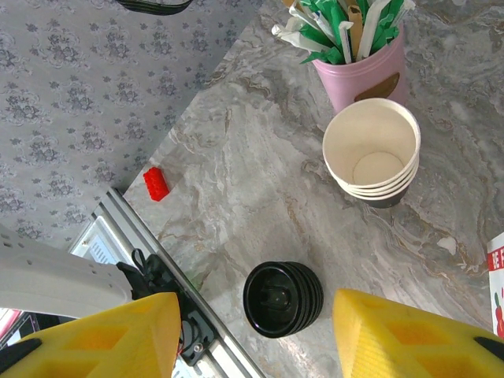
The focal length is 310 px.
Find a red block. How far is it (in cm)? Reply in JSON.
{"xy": [158, 189], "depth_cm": 59.4}
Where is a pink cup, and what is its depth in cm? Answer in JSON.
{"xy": [376, 76], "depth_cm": 34.5}
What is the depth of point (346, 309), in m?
0.080
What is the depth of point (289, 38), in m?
0.316
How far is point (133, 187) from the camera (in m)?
0.656
